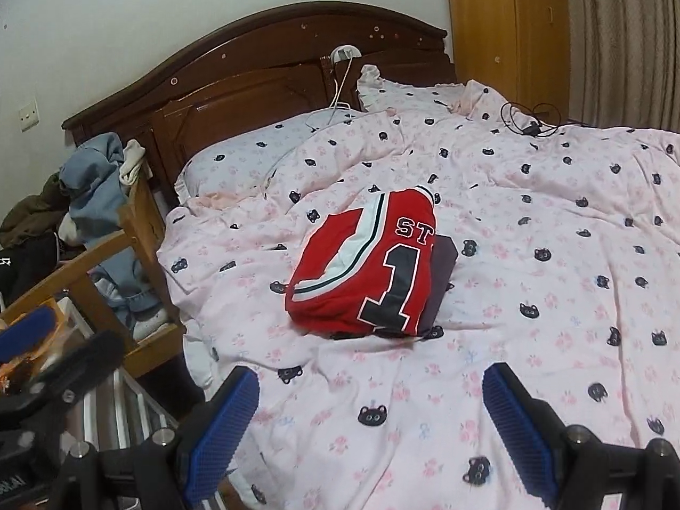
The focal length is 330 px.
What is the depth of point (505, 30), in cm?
111.9
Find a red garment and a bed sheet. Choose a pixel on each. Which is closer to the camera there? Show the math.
Red garment: at (359, 277), depth: about 39.7 cm
Bed sheet: at (632, 234), depth: about 54.8 cm
Compare the depths: 39.7 < 54.8
Closer to the camera: red garment
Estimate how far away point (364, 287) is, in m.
0.39
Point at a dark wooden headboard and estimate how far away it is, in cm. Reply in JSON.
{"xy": [262, 70], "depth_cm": 98.1}
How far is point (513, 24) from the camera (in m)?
1.06
